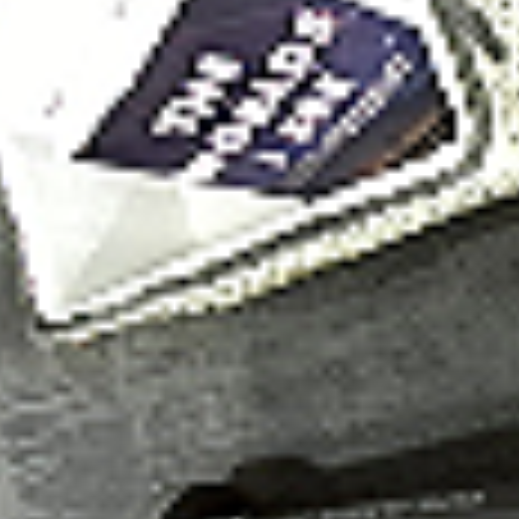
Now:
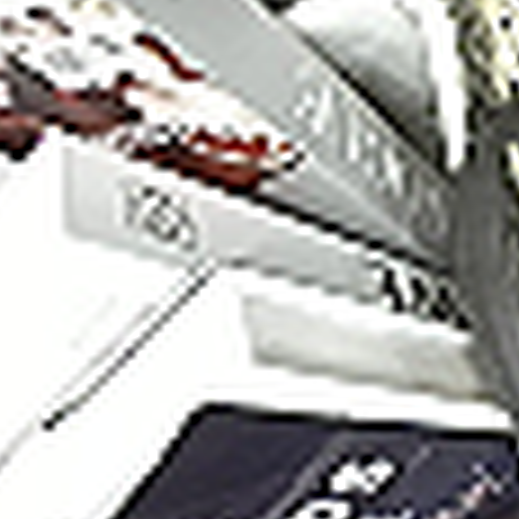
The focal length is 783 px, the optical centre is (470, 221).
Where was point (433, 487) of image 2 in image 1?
[364, 57]
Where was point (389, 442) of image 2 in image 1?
[329, 1]
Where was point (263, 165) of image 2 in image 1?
out of view
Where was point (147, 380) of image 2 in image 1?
out of view
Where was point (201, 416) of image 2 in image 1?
out of view
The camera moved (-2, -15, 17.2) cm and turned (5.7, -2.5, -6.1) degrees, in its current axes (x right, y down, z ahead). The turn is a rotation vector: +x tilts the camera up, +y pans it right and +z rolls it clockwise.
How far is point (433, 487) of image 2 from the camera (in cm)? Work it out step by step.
Match in image 1: (364, 57)
Lens distortion: small
Corrected for the turn = (364, 57) rotated by (-5.7, 2.5, 6.1) degrees = (414, 129)
Shift in y = 129 - 487 = -358 px
Pixels from centre = 129 - 221 = -92 px
Depth = (focal length · move down - pixels from centre · move ahead) / shift = (783 · (-15) - (-92) · 17.2) / (-358) = (-11745 - (-1582.4)) / (-358) = -10162.6 / (-358) = 28.4 cm
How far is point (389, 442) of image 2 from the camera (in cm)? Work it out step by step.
Match in image 1: (329, 1)
Lens distortion: small
Corrected for the turn = (329, 1) rotated by (-5.7, 2.5, 6.1) degrees = (386, 73)
Shift in y = 73 - 442 = -369 px
Pixels from centre = 73 - 221 = -148 px
Depth = (focal length · move down - pixels from centre · move ahead) / shift = (783 · (-15) - (-148) · 17.2) / (-369) = (-11745 - (-2545.6)) / (-369) = -9199.4 / (-369) = 24.9 cm
